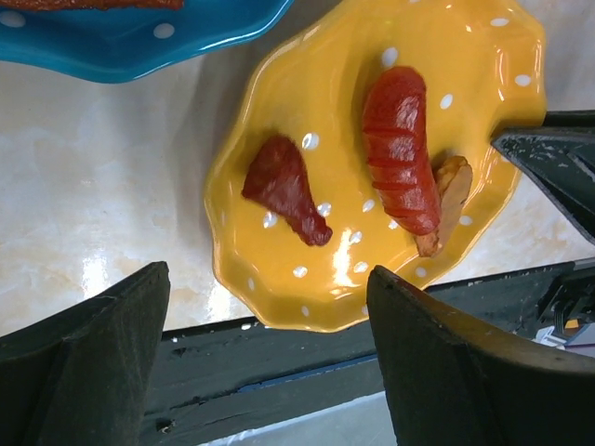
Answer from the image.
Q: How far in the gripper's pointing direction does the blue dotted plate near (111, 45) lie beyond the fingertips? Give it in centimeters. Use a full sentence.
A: Along the tool axis, the blue dotted plate near (111, 45) sits beyond the tool tip by 4.2 cm.
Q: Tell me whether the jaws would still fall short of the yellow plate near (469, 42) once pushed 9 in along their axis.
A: No
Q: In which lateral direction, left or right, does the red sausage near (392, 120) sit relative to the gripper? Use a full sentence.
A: Relative to the end effector, the red sausage near (392, 120) falls on the right.
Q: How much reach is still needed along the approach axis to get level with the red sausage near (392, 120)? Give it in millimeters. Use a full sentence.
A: Measured along the approach axis, the fingertips are short of the red sausage near (392, 120) by 63 mm.
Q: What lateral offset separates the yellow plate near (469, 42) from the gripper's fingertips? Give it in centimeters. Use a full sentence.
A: The left/right displacement of the yellow plate near (469, 42) relative to the tool tip is 9.9 cm right.
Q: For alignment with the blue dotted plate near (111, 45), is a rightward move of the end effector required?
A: No
